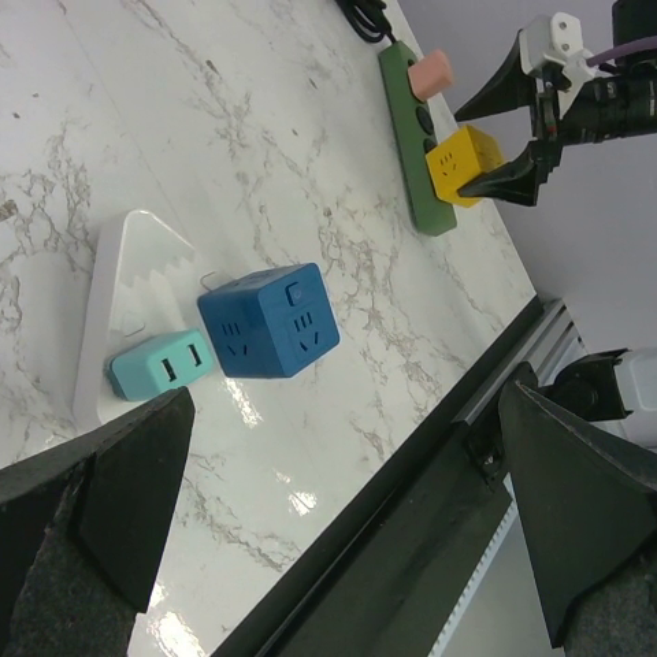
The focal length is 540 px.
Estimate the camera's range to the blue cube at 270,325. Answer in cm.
31.9 cm
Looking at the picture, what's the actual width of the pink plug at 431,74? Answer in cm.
5.0 cm
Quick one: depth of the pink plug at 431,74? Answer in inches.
24.0 in
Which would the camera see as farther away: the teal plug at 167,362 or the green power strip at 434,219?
the green power strip
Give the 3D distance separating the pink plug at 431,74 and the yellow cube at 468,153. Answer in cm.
12.6 cm
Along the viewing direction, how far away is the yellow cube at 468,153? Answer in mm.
554 mm
